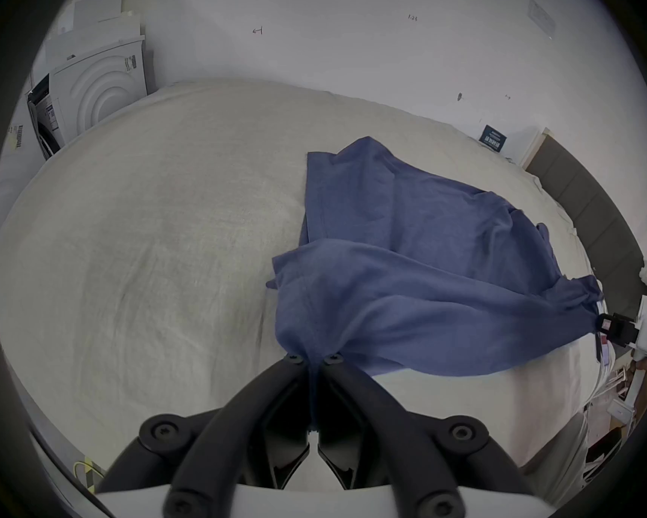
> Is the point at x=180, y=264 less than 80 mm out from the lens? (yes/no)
No
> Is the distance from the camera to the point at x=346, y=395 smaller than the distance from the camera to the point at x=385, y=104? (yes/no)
Yes
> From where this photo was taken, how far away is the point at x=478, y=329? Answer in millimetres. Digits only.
188
